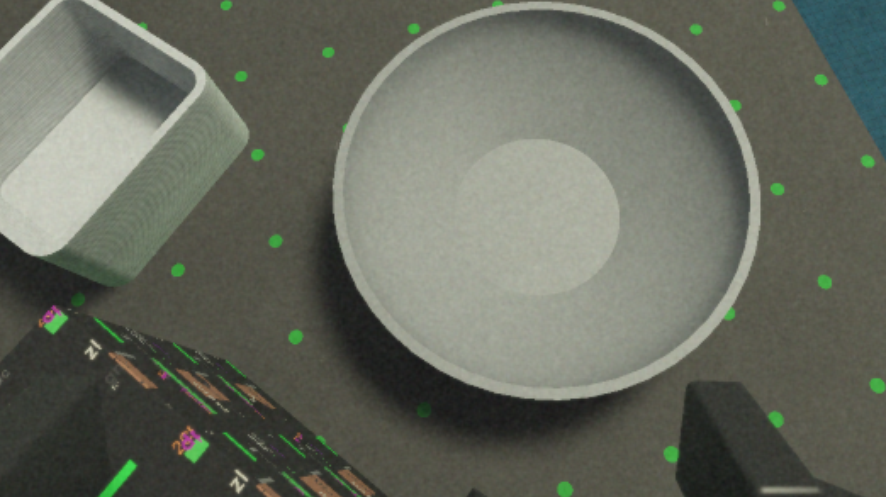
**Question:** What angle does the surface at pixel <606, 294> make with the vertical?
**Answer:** 55°.

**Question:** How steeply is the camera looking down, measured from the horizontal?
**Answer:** 74°.

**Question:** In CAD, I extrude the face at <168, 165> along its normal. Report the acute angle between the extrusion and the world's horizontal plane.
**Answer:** 0°.

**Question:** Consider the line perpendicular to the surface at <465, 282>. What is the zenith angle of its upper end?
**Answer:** 34°.

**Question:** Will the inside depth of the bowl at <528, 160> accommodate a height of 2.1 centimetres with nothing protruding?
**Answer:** Yep.

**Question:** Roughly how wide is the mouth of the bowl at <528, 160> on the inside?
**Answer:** 16.2 centimetres.

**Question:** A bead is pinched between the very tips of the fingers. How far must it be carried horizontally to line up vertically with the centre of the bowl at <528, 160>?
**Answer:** 10.5 centimetres.

